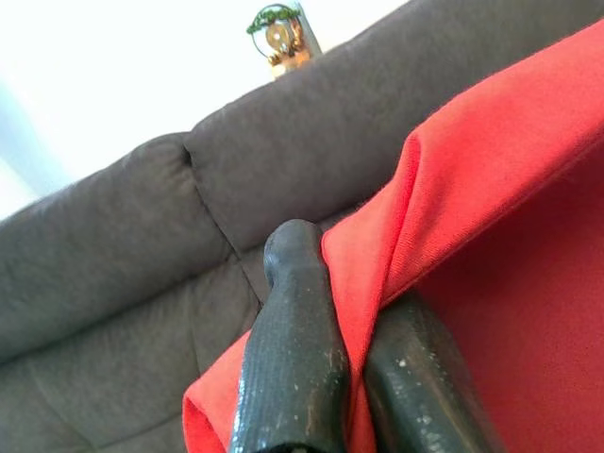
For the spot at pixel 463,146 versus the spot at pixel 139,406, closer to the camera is the spot at pixel 463,146.
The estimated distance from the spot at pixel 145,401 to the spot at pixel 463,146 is 690 mm.
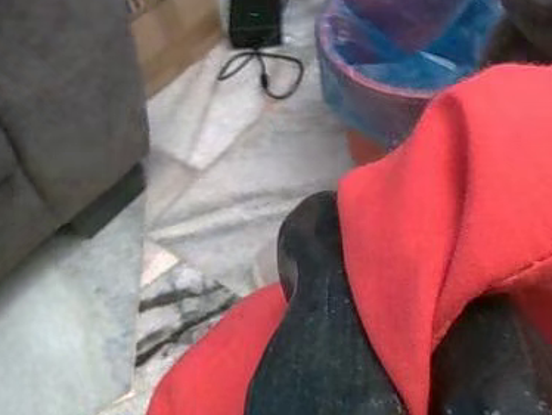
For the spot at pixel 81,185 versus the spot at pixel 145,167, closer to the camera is the spot at pixel 81,185.
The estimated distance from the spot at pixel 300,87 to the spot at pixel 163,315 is 457 mm.
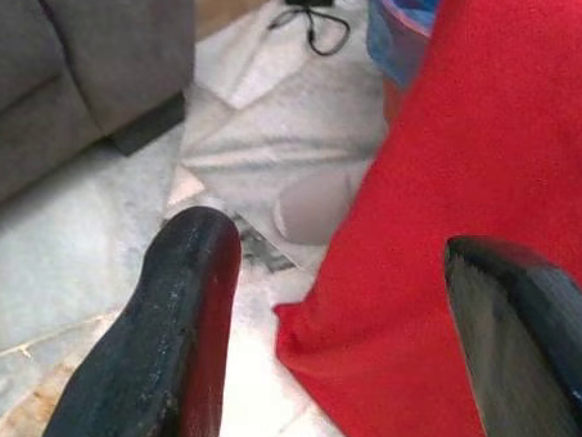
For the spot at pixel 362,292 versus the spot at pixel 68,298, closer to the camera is the spot at pixel 362,292.
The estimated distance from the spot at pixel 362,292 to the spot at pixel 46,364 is 440 mm.
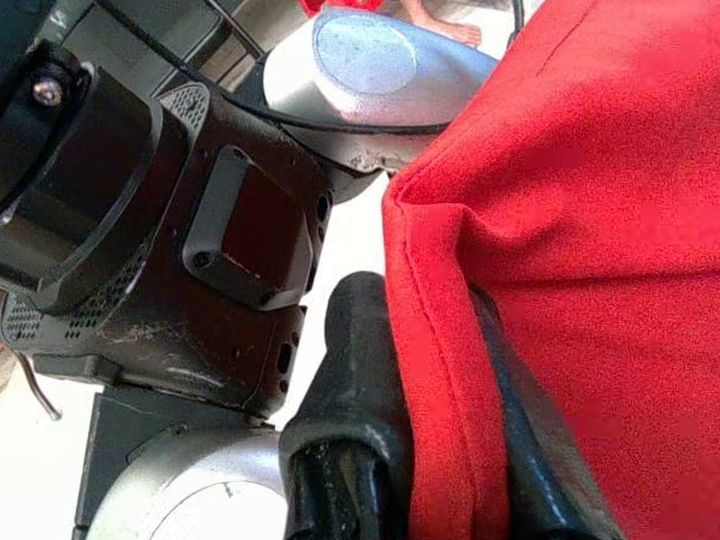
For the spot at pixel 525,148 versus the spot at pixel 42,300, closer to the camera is the spot at pixel 525,148.
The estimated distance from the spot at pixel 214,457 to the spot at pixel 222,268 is 59 mm.
